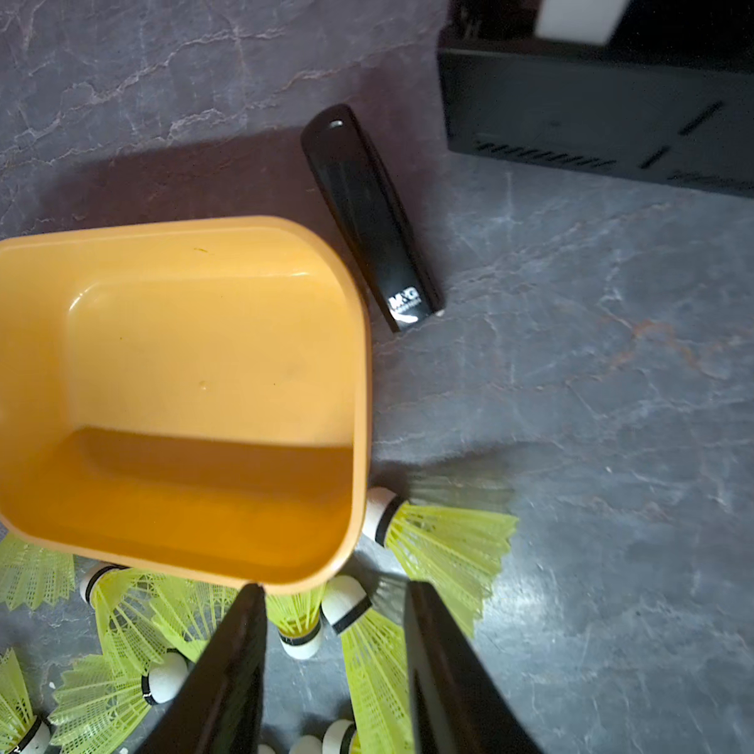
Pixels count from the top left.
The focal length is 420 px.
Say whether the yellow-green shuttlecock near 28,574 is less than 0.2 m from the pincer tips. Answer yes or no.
no
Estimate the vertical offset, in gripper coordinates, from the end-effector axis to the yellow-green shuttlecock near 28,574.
down: 0.157 m
